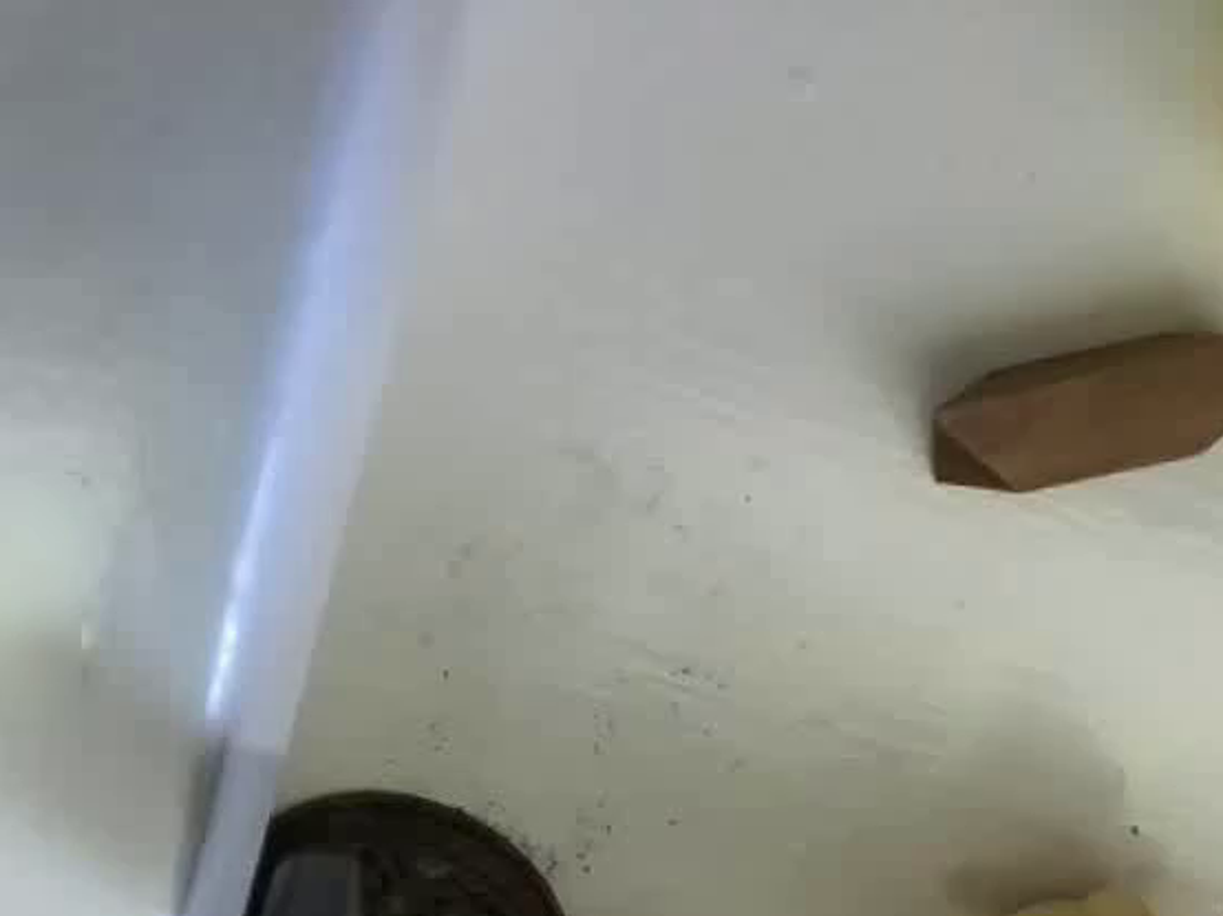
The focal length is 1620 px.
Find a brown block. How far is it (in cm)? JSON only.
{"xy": [1100, 411], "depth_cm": 32.5}
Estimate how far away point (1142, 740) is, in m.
0.367
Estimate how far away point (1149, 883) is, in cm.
38.2
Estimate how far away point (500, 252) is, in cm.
33.7
